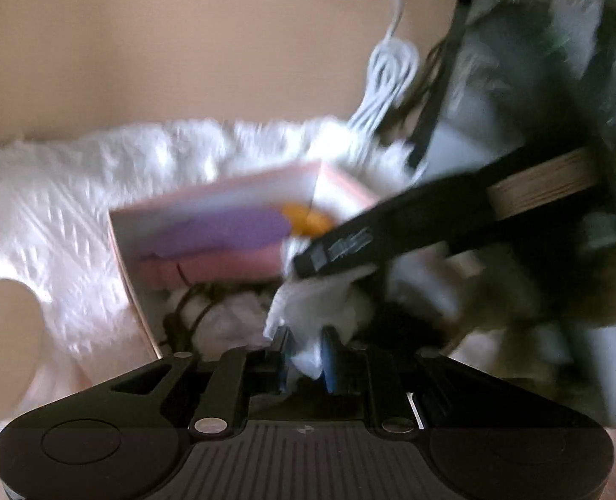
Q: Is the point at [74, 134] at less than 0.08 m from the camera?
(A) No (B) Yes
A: (A)
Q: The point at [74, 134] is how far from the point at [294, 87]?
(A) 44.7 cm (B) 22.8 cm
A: (B)
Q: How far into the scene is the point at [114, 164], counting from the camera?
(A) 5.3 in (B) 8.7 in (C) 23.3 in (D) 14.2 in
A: (B)
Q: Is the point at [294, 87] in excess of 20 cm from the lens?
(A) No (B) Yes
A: (B)
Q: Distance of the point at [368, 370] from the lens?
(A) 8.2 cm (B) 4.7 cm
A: (A)
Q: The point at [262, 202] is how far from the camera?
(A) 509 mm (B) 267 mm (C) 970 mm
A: (B)
